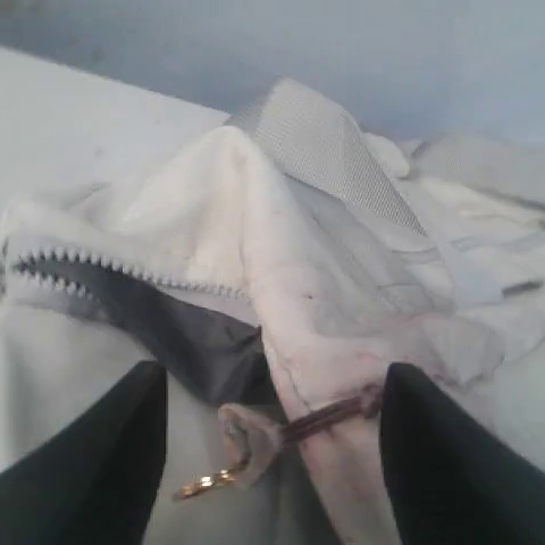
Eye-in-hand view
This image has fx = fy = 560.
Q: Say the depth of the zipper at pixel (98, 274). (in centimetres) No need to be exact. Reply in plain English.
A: The camera is separated from the zipper at pixel (98, 274) by 18 cm.
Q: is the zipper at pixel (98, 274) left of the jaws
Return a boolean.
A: true
